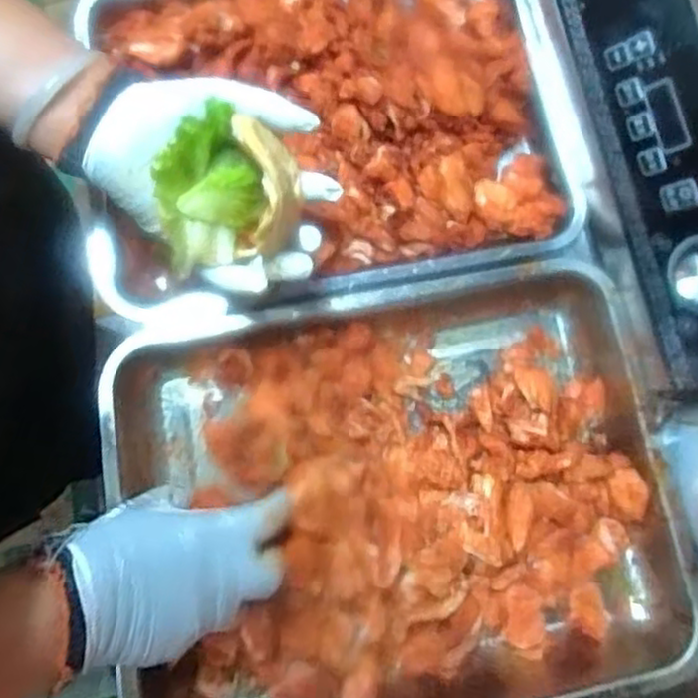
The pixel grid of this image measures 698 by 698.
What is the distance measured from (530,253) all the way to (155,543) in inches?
13.46

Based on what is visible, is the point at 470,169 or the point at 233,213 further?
the point at 470,169

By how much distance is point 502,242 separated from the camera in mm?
573

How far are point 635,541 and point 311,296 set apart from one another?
32.4 cm

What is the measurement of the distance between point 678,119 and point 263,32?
334mm

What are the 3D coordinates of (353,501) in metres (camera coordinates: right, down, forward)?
(0.004, 0.105, 0.569)

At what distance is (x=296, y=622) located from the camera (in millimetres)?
533

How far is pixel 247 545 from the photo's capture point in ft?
1.571

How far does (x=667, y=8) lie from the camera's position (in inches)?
19.69

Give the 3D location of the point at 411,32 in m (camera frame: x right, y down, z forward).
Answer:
(0.056, -0.282, 0.572)

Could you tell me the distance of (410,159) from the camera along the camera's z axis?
22.72 inches

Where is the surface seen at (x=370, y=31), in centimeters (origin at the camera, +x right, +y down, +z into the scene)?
(1.9, -27.2, 55.0)

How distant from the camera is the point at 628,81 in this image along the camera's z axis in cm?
51.6

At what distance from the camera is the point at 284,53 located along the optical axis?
0.547 metres

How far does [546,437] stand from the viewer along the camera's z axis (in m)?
0.574

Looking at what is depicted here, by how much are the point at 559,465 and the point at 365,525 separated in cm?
15.3

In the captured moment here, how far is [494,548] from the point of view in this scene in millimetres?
548

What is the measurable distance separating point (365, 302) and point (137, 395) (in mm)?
189

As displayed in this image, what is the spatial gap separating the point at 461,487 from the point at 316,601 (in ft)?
0.429

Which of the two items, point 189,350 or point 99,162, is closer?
point 99,162
